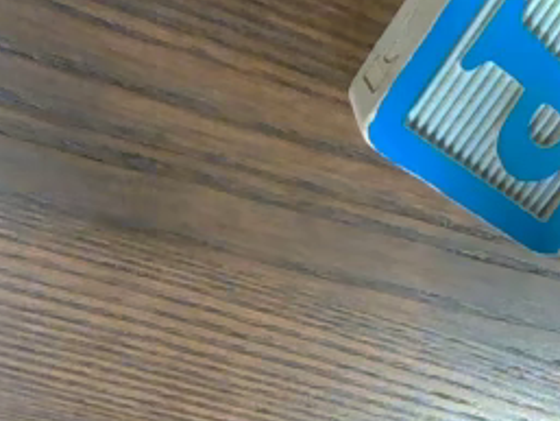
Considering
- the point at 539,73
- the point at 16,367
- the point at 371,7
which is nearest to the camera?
the point at 539,73

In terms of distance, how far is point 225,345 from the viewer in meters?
0.12

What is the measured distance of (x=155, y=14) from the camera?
10.9 centimetres

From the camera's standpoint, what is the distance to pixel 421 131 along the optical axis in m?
0.08

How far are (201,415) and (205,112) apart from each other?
5.4cm

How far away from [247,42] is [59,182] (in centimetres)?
3.6

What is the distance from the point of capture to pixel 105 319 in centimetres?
12.4

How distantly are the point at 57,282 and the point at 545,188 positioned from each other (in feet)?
0.26

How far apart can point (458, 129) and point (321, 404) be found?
6.6cm

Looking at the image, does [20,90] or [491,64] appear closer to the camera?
[491,64]

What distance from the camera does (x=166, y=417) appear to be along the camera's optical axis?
0.13 metres

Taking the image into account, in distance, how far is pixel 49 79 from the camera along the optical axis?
11.2 centimetres

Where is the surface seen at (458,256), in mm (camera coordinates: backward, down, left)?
(-118, 8, -30)

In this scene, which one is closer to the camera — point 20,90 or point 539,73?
point 539,73

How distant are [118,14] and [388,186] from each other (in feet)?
0.15

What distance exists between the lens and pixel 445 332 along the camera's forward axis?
0.12 metres

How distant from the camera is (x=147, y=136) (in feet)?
0.38

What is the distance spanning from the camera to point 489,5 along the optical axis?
0.08 meters

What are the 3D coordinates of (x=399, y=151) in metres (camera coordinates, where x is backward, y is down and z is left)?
(-0.082, -0.007, -0.014)

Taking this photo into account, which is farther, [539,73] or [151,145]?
[151,145]

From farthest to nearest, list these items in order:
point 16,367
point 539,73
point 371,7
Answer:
1. point 16,367
2. point 371,7
3. point 539,73

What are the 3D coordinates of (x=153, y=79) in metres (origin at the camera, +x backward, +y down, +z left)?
(-0.112, -0.019, 0.018)
